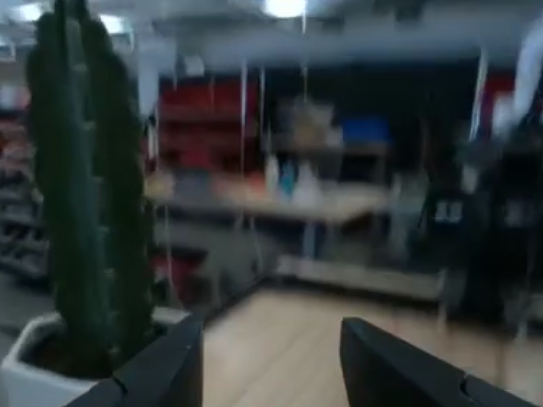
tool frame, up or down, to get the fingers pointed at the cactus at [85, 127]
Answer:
It's up in the gripper's frame.
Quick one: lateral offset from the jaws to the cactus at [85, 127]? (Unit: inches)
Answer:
3.7 in left, roughly.
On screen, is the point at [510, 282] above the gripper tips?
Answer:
Yes.
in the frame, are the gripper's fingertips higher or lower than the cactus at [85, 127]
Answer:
In the frame, the gripper's fingertips appear lower than the cactus at [85, 127].
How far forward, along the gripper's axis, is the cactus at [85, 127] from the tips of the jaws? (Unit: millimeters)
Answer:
Roughly 182 mm.
